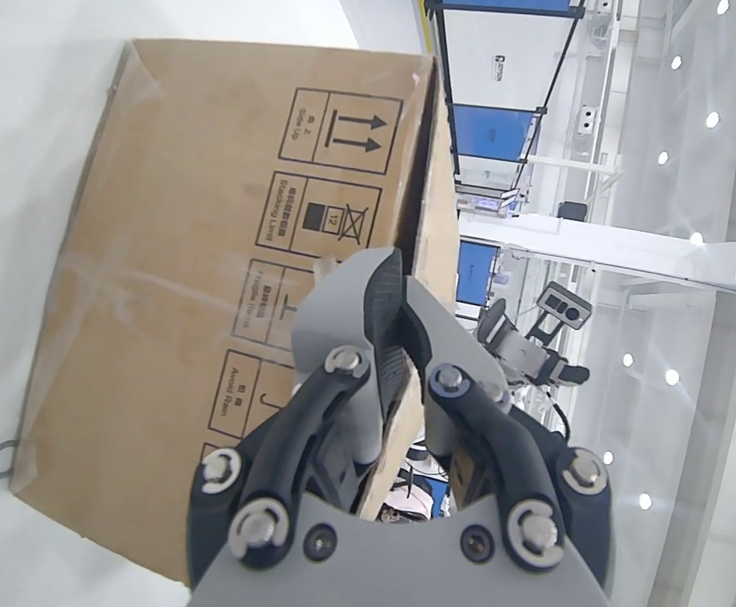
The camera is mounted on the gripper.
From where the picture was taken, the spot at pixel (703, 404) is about 4.990 m away.
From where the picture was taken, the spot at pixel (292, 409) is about 0.085 m away.
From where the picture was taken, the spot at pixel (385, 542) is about 0.062 m away.
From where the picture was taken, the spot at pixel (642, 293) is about 6.022 m away.
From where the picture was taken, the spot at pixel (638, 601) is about 5.174 m away.
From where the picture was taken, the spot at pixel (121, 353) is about 0.173 m away.
